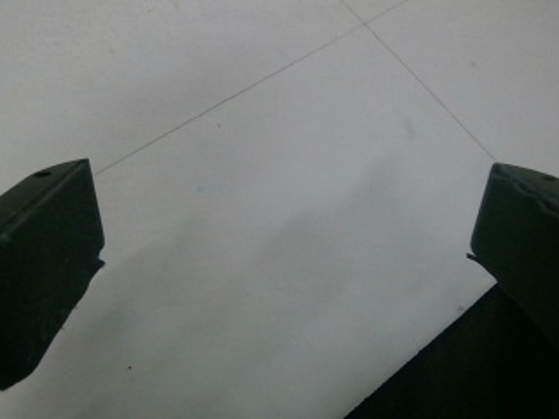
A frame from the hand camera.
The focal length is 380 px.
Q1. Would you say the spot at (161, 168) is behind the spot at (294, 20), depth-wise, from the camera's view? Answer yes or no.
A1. No.

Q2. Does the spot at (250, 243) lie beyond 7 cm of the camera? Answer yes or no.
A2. Yes.

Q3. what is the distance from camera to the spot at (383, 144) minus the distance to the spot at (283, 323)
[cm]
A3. From the viewpoint, the spot at (383, 144) is farther than the spot at (283, 323) by approximately 2.6 cm.

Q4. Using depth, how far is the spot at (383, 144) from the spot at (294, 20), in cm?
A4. Measured point to point, the spot at (383, 144) and the spot at (294, 20) are 6.5 cm apart.

